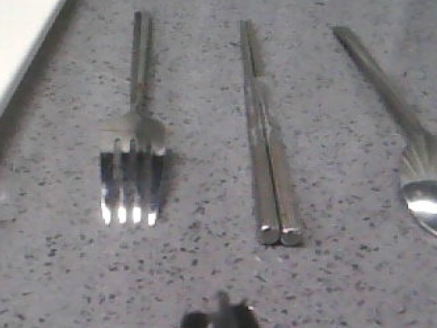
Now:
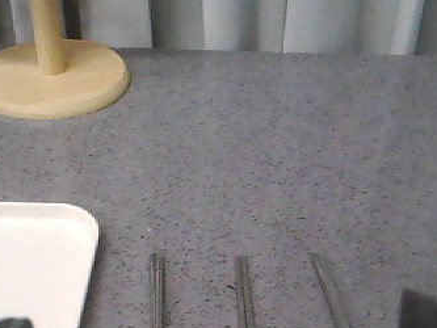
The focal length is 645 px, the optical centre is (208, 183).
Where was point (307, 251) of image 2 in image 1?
[328, 25]
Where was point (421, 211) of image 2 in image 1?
out of view
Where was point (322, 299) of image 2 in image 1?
[347, 60]
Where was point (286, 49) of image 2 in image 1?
out of view
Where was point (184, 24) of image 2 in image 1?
out of view
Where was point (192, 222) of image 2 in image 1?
out of view
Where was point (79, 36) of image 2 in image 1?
out of view
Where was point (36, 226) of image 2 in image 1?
out of view
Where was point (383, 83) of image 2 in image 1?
out of view
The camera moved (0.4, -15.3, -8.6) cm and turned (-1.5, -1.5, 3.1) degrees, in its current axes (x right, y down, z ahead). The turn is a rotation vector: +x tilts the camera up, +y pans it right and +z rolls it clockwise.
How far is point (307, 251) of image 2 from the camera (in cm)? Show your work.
Match in image 1: (328, 25)
Lens distortion: small
With the camera's turn undone = (328, 25) rotated by (1.5, 1.5, -3.1) degrees = (337, -1)
Parallax in y = -1 - 251 = -252 px
Pixels from centre = -1 - 183 = -184 px
Depth = (focal length * move down - pixels from centre * move ahead) / parallax = (645 * (-15.3) - (-184) * (-8.6)) / (-252) = (-9868.5 - 1582.4) / (-252) = -11450.9 / (-252) = 45.4 cm
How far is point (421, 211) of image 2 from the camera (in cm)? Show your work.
Match in image 1: out of view, so can't triangulate
Depth ~ 49.5 cm
